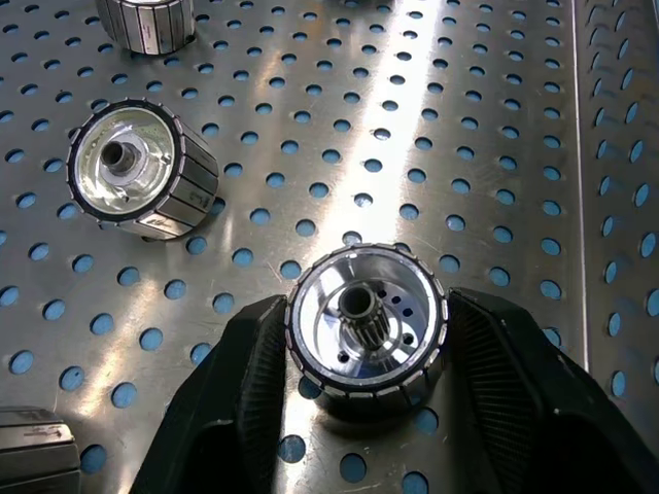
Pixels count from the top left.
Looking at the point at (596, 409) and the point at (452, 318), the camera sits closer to the point at (596, 409).
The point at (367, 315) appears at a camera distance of 9 cm.
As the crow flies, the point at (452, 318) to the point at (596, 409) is 4 cm.
